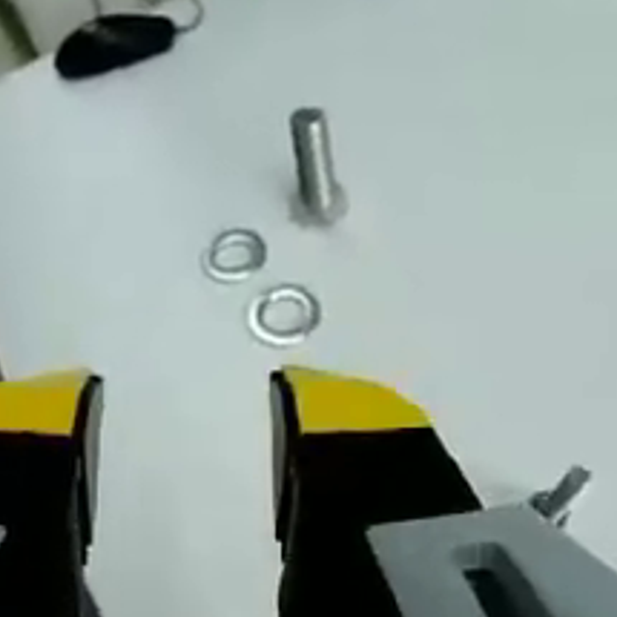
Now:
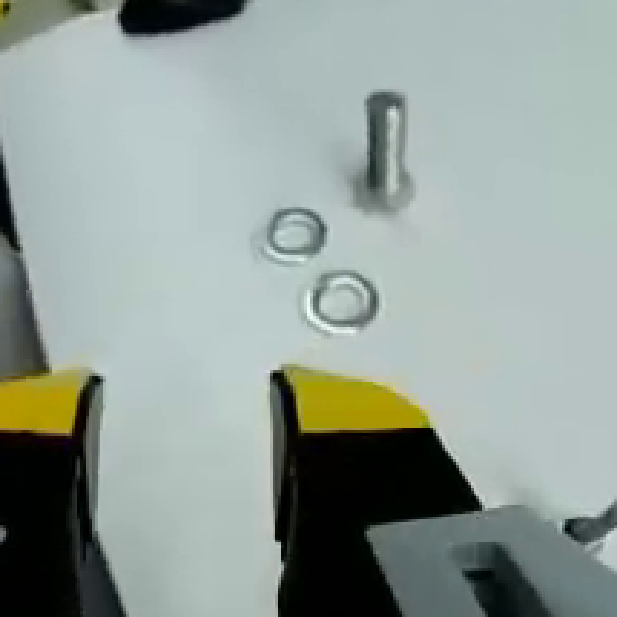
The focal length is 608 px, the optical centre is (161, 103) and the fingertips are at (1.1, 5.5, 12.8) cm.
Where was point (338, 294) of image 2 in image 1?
[281, 306]
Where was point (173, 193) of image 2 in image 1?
[117, 226]
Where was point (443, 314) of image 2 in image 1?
[383, 319]
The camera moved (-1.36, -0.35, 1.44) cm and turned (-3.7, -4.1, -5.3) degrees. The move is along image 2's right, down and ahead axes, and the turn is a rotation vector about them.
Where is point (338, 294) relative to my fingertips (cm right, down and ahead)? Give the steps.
In image 1: (281, 306)
Lens distortion: too large to triangulate
Estimated depth ≈ 27.6 cm
Right of the camera ≈ 8.6 cm
Down from the camera ≈ 9.2 cm
Offset = (right, down, depth) − fingertips = (8.6, 9.2, 27.6) − (1.1, 5.5, 12.8) = (7.5, 3.7, 14.8) cm
Would the fingertips close on that exact spot? no
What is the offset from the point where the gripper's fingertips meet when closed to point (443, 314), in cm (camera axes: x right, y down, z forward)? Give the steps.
In image 1: (383, 319)
Lens distortion: too large to triangulate
Estimated depth ≈ 25.0 cm
Right of the camera ≈ 13.2 cm
Down from the camera ≈ 9.8 cm
Offset = (right, down, depth) − fingertips = (13.2, 9.8, 25.0) − (1.1, 5.5, 12.8) = (12.1, 4.3, 12.2) cm
Would the fingertips close on that exact spot? no
